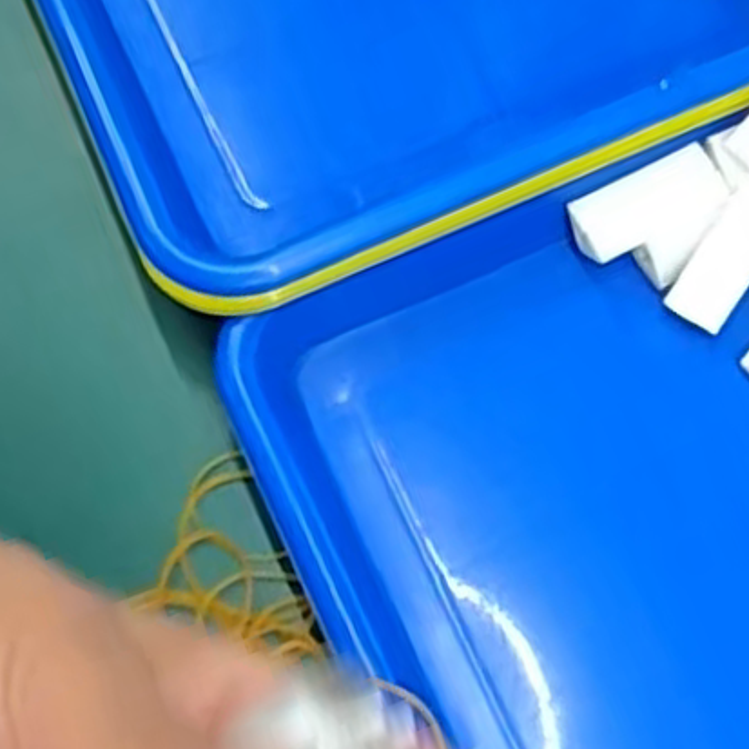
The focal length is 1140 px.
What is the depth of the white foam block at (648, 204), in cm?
34.6
